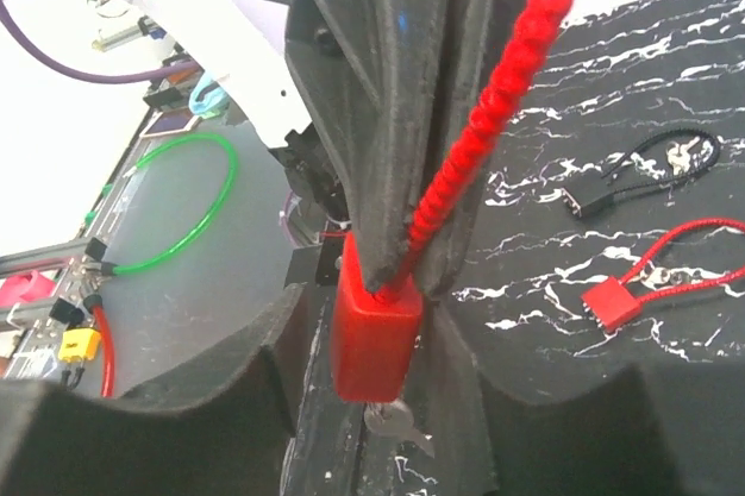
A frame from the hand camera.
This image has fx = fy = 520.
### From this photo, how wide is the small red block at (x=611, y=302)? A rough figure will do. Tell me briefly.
About 0.03 metres across.

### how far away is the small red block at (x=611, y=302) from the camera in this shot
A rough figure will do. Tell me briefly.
0.39 metres.

